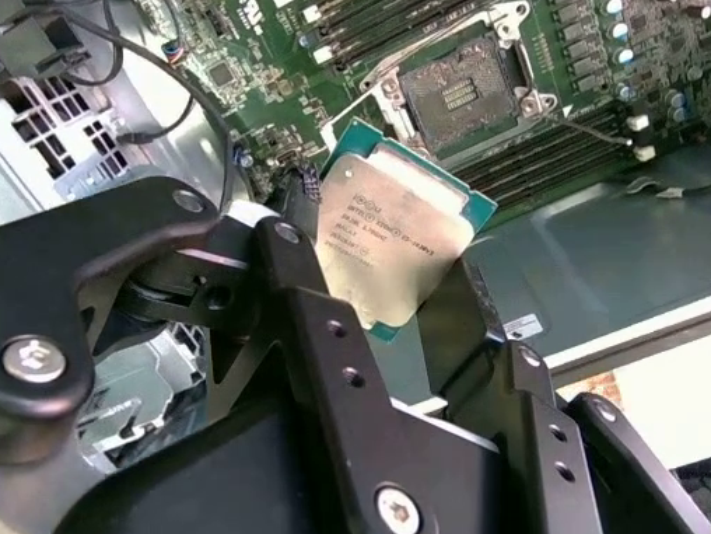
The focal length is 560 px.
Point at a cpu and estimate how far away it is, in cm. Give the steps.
Pixel: (389, 233)
Edge pixels: (320, 192), (443, 274)
Apparent size = sqrt((443 - 320)**2 + (274 - 192)**2) = 148 px
Physical size ~ 4.2 cm
Distance from the camera = focal length * physical size / apparent size = 560 * 4.2 / 148 = 15.9 cm
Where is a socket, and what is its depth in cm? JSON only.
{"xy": [452, 86], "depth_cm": 32.6}
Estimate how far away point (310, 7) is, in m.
0.30
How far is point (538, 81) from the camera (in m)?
0.33
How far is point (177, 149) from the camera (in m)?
0.36
